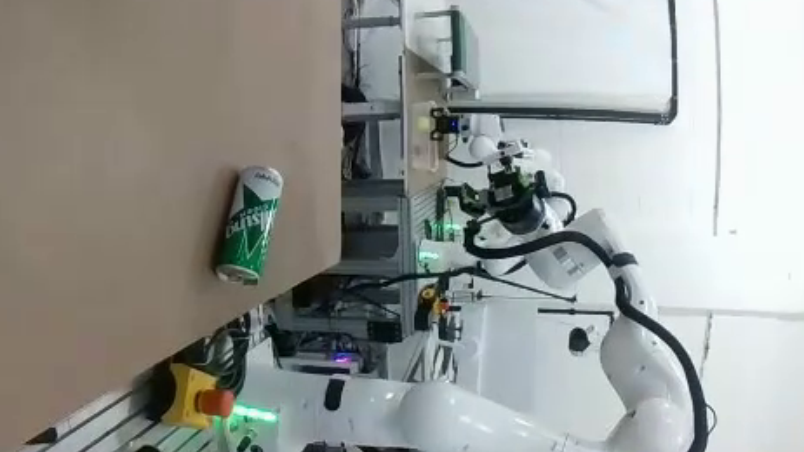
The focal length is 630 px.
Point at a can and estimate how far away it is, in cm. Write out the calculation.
Location: (256, 195)
Edges: (236, 283), (263, 168)
Apparent size = sqrt((263 - 236)^2 + (283 - 168)^2) = 118 px
Physical size: about 13.5 cm
Distance from the camera = focal length * physical size / apparent size = 630 * 13.5 / 118 = 72.1 cm
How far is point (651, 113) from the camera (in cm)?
407.6
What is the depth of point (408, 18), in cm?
238.8
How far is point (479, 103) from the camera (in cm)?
441.2
